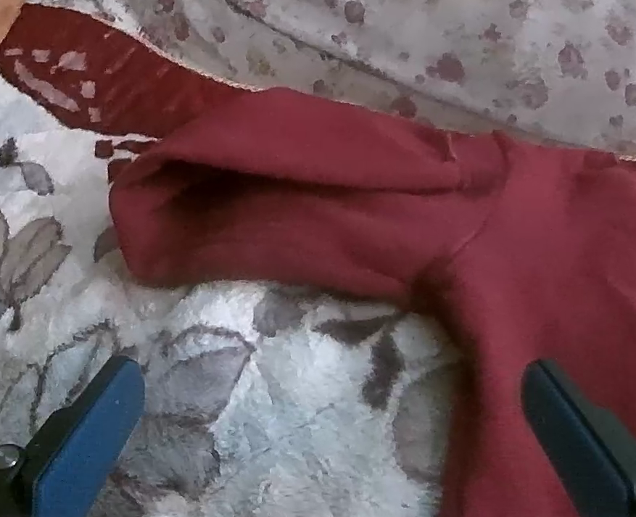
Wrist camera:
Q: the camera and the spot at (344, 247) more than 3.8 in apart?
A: Yes.
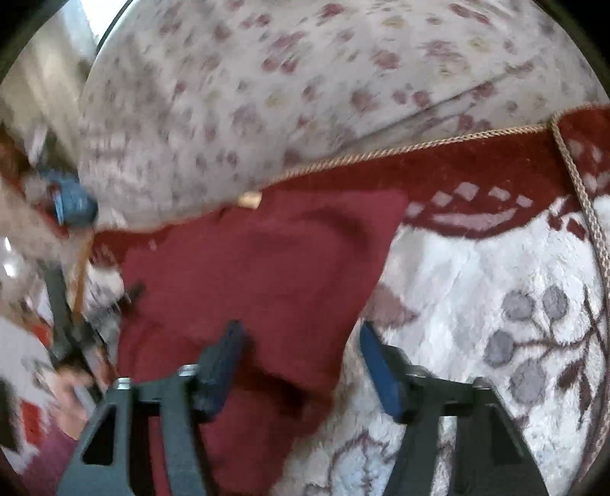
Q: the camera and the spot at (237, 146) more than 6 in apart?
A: Yes.
